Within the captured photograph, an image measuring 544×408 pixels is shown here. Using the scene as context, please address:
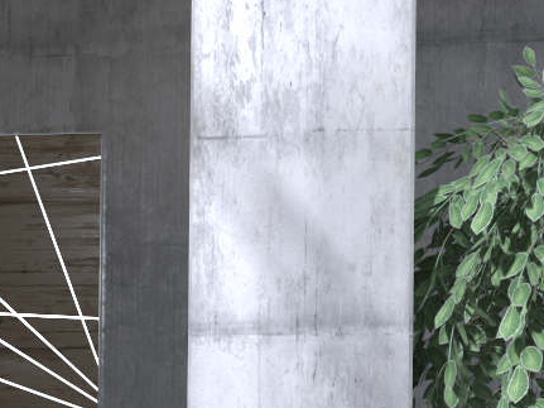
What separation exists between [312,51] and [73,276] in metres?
3.67

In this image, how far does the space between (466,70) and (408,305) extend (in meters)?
3.71

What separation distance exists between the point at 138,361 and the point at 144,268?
0.47 metres

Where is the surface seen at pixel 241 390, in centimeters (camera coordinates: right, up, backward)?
(-5, -34, -198)

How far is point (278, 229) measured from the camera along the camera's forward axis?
2028 millimetres

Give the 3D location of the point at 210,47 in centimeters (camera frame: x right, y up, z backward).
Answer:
(-11, 28, -210)

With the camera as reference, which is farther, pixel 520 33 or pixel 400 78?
pixel 520 33

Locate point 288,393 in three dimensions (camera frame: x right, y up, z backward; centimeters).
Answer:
(3, -34, -197)

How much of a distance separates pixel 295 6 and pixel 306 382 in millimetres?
679

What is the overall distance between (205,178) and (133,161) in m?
3.62

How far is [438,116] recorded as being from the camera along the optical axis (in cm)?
551

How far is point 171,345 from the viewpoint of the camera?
214 inches

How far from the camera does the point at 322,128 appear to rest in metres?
2.05

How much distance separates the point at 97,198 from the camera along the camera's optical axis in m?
5.59

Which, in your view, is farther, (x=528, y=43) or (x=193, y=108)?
(x=528, y=43)

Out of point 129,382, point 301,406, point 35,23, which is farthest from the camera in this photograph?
point 35,23

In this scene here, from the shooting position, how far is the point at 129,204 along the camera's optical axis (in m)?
5.60

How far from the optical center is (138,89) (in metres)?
5.70

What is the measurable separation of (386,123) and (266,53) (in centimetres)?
25

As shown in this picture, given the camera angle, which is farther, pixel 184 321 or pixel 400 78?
pixel 184 321

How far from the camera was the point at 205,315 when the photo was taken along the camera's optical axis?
2.01m

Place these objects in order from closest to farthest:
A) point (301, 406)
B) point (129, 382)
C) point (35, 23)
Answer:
1. point (301, 406)
2. point (129, 382)
3. point (35, 23)

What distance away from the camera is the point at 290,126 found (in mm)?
2059
